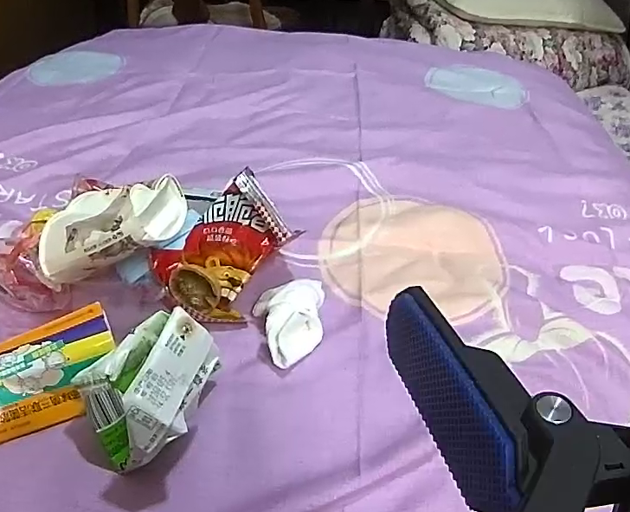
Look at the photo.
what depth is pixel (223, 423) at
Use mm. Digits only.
288

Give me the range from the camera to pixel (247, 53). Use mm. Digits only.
782

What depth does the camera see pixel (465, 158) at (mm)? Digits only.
539

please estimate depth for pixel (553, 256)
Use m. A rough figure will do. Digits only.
0.42

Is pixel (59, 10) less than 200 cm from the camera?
Yes

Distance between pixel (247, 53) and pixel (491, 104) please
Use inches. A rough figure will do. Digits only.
15

